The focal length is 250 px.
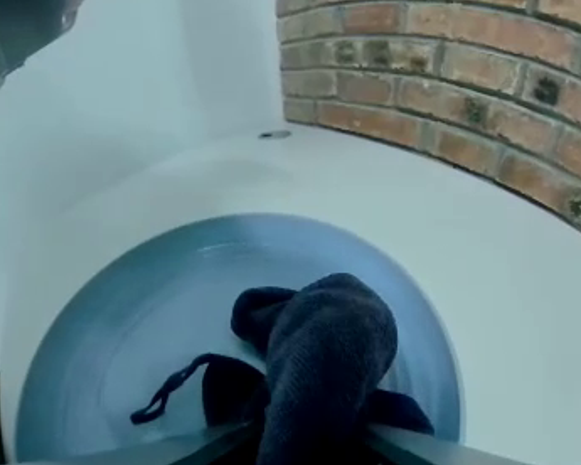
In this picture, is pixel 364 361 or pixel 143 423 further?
pixel 143 423

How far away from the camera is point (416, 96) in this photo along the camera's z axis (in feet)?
1.300

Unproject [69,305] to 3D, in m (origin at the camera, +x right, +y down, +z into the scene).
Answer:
(-0.175, 0.048, 0.161)

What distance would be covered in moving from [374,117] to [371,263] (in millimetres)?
392

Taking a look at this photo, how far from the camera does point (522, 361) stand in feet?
0.401

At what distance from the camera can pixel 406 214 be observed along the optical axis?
0.272 m

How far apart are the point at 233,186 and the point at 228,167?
0.250 ft

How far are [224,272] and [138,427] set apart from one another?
130 millimetres

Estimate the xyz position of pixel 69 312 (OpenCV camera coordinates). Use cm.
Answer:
(-17.3, 5.2, 15.8)

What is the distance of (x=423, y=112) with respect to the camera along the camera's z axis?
39.9 cm

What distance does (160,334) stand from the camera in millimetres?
163

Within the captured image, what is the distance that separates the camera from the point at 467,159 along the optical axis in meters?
0.372

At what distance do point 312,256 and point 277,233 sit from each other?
36mm

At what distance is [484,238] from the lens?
0.235 metres

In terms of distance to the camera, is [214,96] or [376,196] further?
[214,96]

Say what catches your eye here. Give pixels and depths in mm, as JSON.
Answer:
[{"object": "bunched cloth", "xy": [322, 351], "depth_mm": 82}]

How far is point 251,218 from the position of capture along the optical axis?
0.720ft
